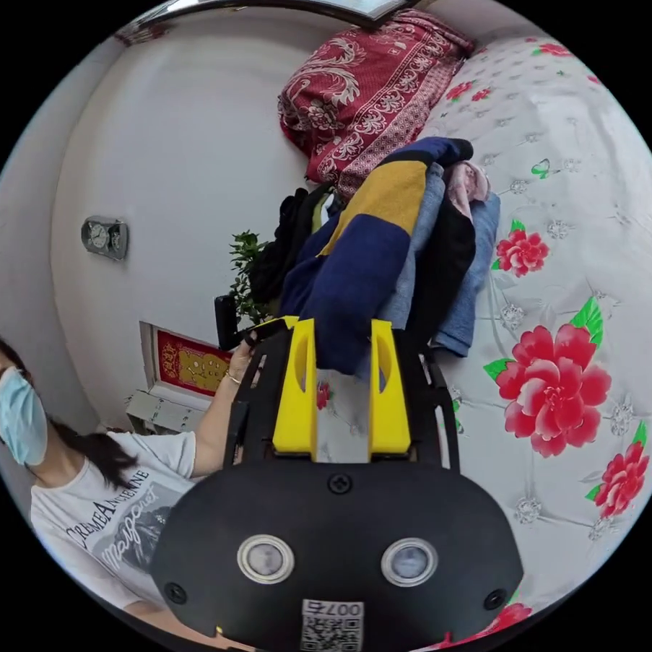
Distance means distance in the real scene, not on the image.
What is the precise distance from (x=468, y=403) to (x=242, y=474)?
0.26 meters

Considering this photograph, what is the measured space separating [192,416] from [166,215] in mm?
1829

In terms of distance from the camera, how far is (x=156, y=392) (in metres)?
1.62

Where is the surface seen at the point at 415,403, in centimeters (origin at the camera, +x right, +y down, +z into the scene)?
(3.4, 2.9, 6.9)

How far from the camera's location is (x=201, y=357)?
5.434 feet

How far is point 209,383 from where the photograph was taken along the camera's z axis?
1.82 m

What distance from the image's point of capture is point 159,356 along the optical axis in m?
1.56

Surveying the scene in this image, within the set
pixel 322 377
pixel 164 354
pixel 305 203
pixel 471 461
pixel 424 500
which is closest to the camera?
pixel 424 500

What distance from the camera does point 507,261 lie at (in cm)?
19.4

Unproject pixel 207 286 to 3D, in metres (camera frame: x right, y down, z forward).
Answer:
(-0.784, -0.263, 1.204)

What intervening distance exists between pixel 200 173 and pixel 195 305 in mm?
851

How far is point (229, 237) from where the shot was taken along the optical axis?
106.8cm

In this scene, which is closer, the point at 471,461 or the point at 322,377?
the point at 471,461

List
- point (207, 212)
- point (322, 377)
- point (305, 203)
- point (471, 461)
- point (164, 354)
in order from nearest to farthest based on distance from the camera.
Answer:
point (471, 461)
point (305, 203)
point (322, 377)
point (207, 212)
point (164, 354)

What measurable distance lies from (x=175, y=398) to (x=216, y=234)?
67.44 inches

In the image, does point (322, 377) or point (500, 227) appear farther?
point (322, 377)

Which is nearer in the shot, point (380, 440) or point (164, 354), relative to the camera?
point (380, 440)

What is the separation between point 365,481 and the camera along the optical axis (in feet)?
0.14

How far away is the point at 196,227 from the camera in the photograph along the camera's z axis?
3.257 ft

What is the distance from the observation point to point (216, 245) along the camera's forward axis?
1.08m

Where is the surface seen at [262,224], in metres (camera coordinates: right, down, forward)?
(-0.370, -0.583, 1.064)

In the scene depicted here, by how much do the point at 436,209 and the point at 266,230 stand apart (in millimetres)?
1124

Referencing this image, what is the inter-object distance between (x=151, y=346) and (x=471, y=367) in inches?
86.26
